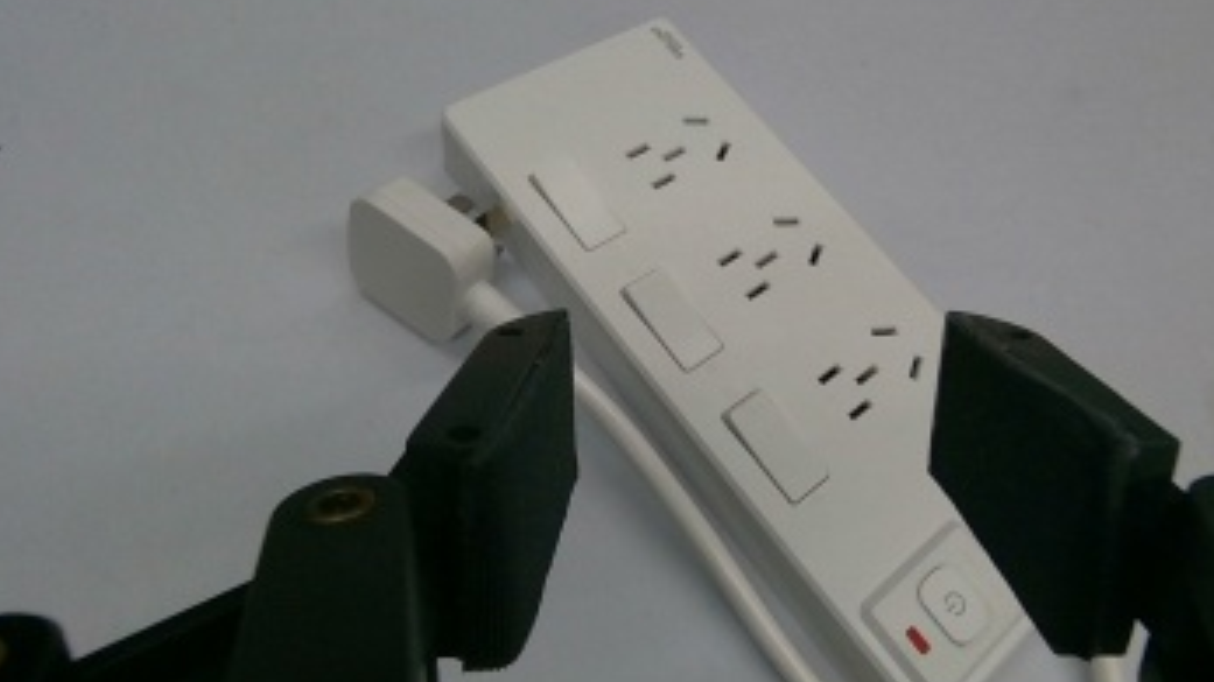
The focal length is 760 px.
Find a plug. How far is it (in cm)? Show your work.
Pixel: (421, 250)
Endpoints: (351, 211), (468, 293)
Span in pixels = √((468 − 351)² + (293 − 211)²) = 143 px
Physical span ≈ 3.7 cm
Distance = focal length × physical span / span in pixels = 760 × 3.7 / 143 = 19.7 cm
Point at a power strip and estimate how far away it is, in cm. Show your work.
Pixel: (753, 327)
Endpoints: (550, 68), (1011, 645)
Span in pixels = √((1011 − 550)² + (645 − 68)²) = 739 px
Physical span ≈ 20.9 cm
Distance = focal length × physical span / span in pixels = 760 × 20.9 / 739 = 21.5 cm
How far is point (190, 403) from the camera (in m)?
0.195
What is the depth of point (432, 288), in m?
0.199
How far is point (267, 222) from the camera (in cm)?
22.0
